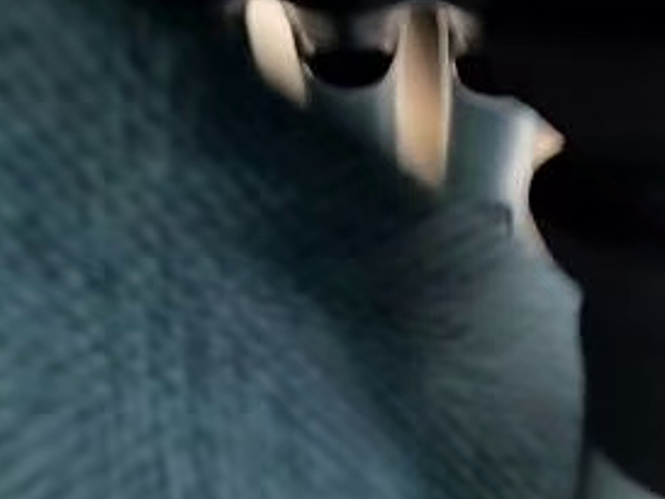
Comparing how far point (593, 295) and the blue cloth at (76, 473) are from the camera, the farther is the blue cloth at (76, 473).
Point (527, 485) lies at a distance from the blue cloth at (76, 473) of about 63 mm.
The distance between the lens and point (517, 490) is 103 mm.
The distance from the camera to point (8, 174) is 112 mm.
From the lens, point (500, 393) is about 111 mm away.
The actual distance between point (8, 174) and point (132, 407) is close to 36 mm.
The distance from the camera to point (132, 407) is 103 mm.
